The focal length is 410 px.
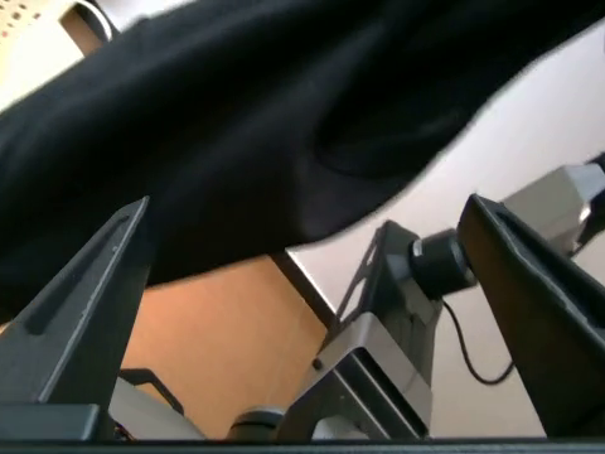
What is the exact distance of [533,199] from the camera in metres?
0.46

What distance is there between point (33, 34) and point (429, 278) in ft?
3.48

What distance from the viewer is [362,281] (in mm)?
525

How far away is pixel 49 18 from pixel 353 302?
3.207ft

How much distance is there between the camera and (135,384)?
894 millimetres

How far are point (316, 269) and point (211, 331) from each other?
1.698ft

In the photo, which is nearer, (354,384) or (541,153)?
(354,384)

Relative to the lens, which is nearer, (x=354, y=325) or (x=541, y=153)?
(x=354, y=325)

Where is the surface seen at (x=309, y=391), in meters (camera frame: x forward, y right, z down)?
(0.409, 0.007, 0.165)

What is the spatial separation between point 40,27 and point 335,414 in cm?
107.9

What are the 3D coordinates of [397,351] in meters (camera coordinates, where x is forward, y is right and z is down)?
(0.469, 0.108, 0.141)

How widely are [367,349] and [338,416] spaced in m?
0.07

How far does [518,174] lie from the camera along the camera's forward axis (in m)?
1.20

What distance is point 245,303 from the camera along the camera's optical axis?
1.52 meters

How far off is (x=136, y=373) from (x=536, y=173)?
1171 mm

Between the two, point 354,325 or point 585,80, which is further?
point 585,80

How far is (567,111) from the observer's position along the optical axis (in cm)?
109.1

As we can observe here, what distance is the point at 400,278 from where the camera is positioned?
54.1cm

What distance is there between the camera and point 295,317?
172.4cm

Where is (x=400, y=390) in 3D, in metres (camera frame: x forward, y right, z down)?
(0.441, 0.104, 0.175)

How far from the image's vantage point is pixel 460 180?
1.27m
